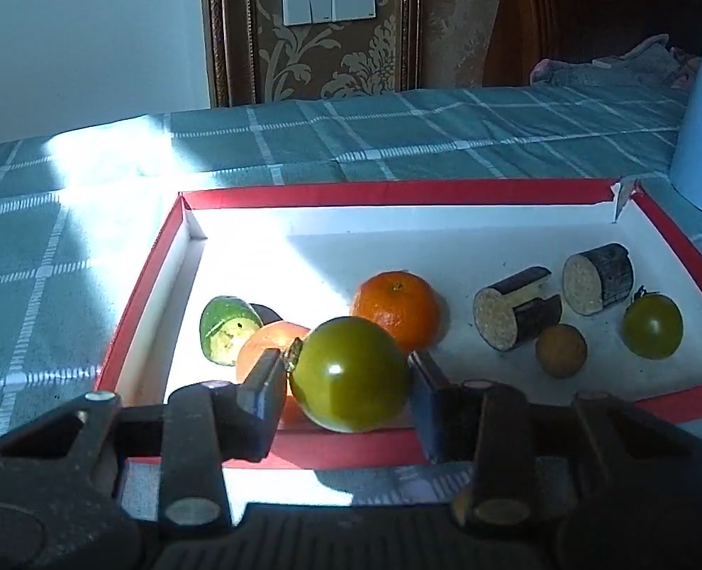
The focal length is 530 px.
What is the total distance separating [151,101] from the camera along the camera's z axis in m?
0.739

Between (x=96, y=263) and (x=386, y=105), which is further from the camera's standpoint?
(x=386, y=105)

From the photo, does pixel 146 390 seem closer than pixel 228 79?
Yes

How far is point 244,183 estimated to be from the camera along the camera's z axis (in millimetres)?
410

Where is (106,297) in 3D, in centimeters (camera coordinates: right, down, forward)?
(-14.7, 1.0, 29.5)

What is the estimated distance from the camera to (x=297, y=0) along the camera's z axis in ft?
2.418

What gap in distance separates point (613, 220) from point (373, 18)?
2.120 feet

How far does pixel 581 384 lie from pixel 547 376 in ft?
0.060

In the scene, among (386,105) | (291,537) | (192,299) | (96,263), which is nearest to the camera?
(291,537)

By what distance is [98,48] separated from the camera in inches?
25.92

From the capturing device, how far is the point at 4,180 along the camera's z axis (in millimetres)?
426

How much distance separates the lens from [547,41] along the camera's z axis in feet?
3.155

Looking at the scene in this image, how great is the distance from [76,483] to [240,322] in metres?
0.174

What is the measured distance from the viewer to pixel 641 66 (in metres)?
1.132

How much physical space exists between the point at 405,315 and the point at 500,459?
0.163 meters

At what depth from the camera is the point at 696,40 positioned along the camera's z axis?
1.414 meters

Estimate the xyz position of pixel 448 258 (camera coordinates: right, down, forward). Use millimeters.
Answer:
(60, -16, 324)

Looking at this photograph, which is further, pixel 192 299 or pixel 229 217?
pixel 229 217

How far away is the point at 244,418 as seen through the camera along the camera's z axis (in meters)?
0.105

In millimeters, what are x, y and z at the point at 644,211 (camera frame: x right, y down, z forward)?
(205, -47, 326)

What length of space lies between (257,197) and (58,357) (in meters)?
0.160

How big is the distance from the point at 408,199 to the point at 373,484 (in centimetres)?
19.6

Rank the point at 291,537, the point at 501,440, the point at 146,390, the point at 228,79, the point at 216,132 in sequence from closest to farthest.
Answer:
the point at 291,537, the point at 501,440, the point at 146,390, the point at 216,132, the point at 228,79
